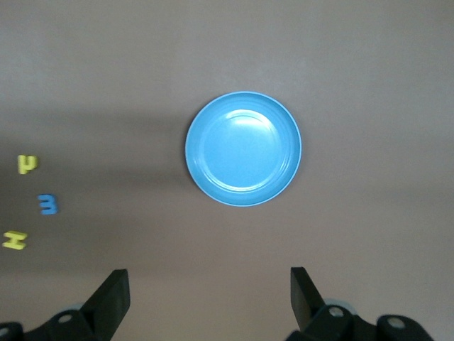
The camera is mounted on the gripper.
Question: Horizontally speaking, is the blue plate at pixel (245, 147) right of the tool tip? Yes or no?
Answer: Yes.

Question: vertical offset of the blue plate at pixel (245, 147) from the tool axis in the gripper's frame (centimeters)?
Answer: Up 6.5 cm.

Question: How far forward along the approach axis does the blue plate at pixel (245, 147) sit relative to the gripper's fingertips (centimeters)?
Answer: 32.6 cm.

